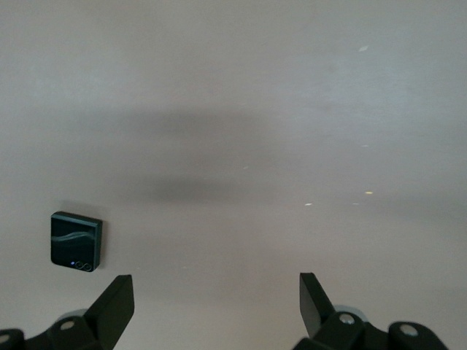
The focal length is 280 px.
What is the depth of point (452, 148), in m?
0.35
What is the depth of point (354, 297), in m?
0.41
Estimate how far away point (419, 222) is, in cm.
37.6
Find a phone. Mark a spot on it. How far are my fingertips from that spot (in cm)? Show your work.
Where the fingertips would meet: at (216, 278), depth ≈ 16.4 cm
Phone: at (75, 233), depth ≈ 41.0 cm
Forward = object depth - fingertip depth = 41.0 - 16.4 = 24.6 cm
Right of the fingertips ≈ -22.3 cm
Down from the fingertips ≈ 2.4 cm
Straight-line distance = √(forward² + right² + down²) = √(24.6² + (-22.3)² + 2.4²) = 33.3 cm
